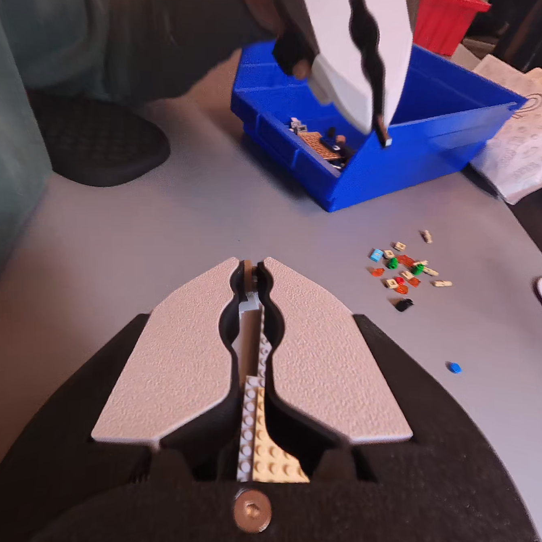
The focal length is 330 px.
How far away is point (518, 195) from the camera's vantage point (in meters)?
0.44

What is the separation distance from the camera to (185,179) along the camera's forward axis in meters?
0.36

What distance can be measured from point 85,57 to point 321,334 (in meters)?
0.41

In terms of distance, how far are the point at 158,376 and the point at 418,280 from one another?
293mm

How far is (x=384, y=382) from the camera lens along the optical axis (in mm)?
75

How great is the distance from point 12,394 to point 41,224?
153mm

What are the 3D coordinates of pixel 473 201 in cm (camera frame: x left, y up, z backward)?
(-26.1, 8.7, -44.3)

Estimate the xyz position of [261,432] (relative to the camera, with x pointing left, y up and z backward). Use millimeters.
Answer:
(6, -93, -181)

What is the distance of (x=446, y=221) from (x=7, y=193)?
435 millimetres

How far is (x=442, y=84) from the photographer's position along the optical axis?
488 mm

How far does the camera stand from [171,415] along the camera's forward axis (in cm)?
6.5

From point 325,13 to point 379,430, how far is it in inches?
9.15

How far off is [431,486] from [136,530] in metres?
0.05

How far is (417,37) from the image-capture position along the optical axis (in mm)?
792

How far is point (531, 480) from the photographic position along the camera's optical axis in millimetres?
218

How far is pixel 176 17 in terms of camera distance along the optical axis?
0.32m

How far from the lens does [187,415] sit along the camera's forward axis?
6.5 cm

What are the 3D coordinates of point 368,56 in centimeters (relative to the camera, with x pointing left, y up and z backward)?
(-6.1, 13.5, -21.7)
